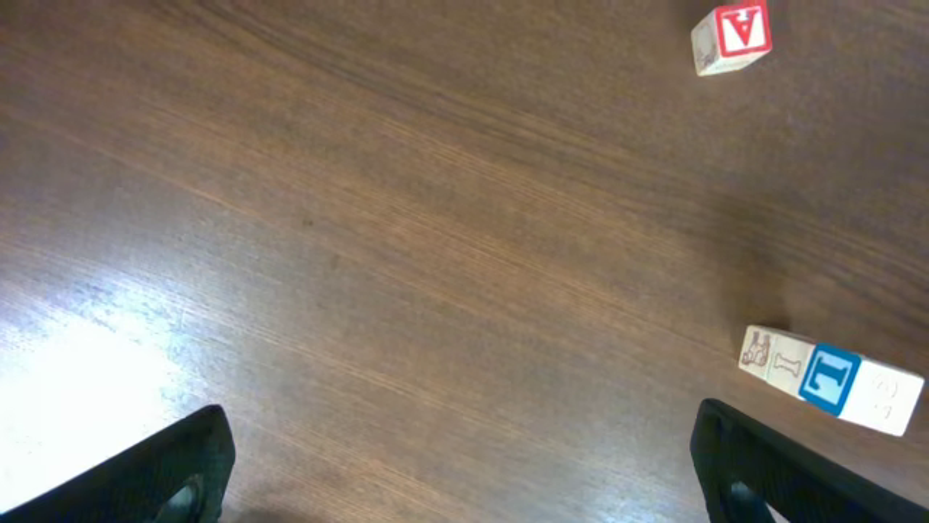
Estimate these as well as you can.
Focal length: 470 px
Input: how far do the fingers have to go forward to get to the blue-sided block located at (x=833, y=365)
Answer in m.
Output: 0.116
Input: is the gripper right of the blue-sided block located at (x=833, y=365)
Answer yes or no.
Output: no
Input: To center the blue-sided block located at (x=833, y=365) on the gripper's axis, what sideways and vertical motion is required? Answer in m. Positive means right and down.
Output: [0.184, 0.076]
